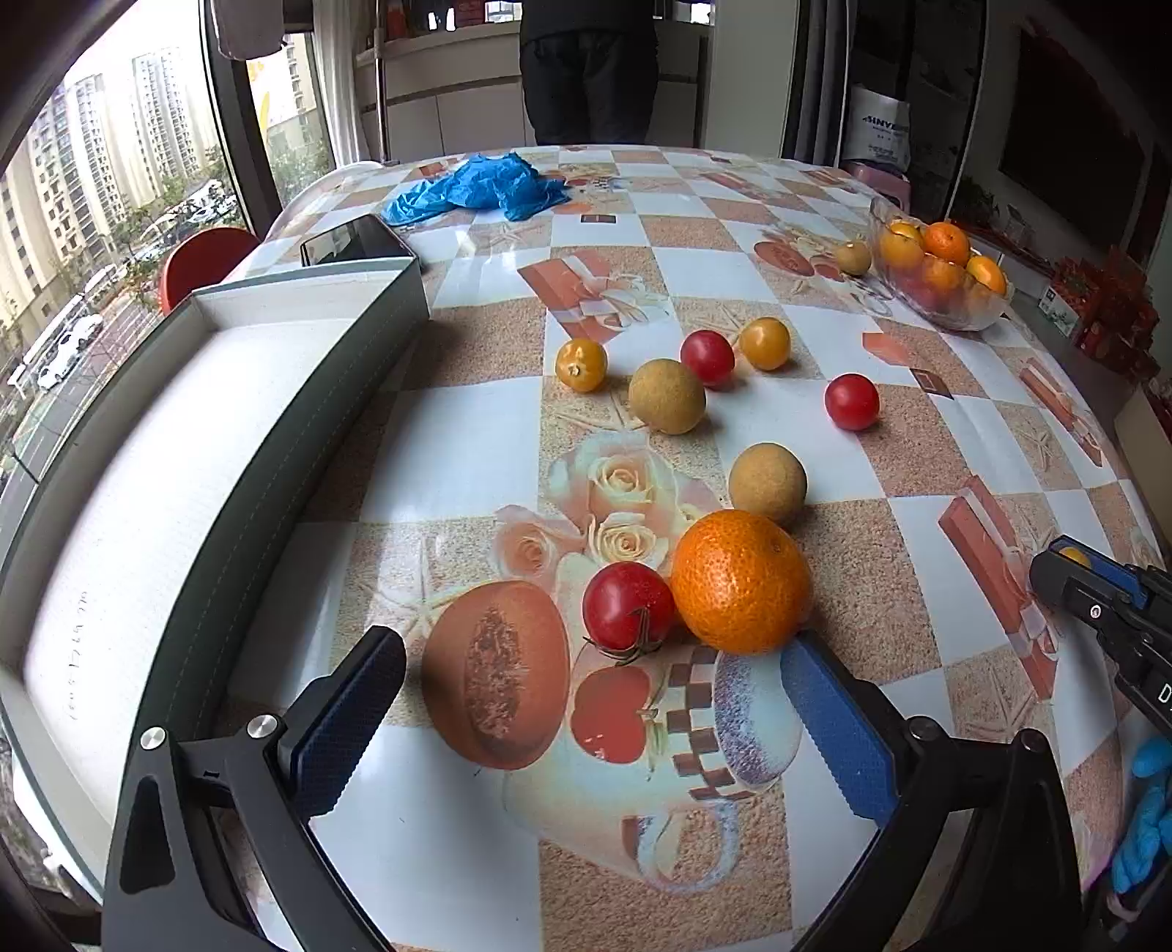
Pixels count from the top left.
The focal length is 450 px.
The physical width of the tan round fruit at pixel (665, 395) comes out to 0.03 m.
The small orange fruit at pixel (742, 586) and the tan round fruit at pixel (665, 395) sit about 0.07 m from each other.
The range from the camera to the red tomato at pixel (852, 398) is 0.15 m.
